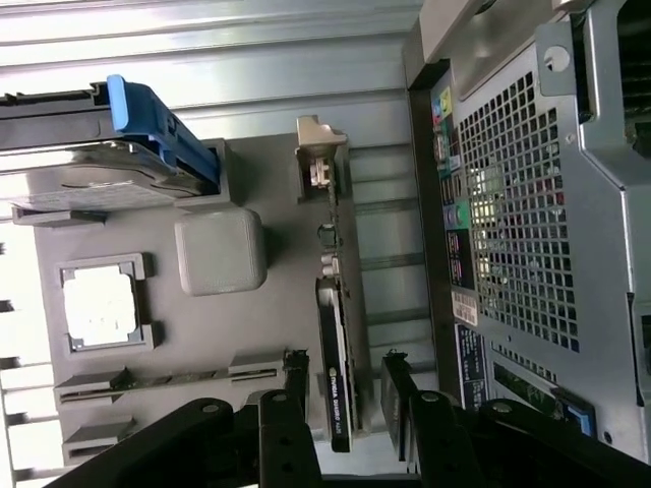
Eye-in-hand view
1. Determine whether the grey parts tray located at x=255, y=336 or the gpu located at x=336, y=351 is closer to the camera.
The gpu is nearer.
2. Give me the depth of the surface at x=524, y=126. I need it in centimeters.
Looks like 16.9 centimeters.
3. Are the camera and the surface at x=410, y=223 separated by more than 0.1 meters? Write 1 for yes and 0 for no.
1
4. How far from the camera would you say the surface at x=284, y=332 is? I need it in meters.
0.278 meters or so.
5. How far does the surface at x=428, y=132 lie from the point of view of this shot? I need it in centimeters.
It's 26.8 centimeters away.
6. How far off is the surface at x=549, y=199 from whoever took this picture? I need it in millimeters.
158 millimeters or so.
